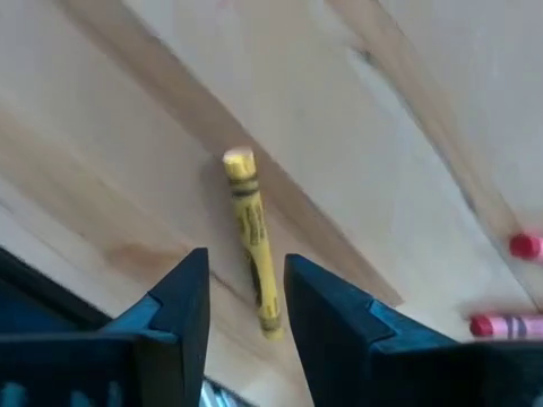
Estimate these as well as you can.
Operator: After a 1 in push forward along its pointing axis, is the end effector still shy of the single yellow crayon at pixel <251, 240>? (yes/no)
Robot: No
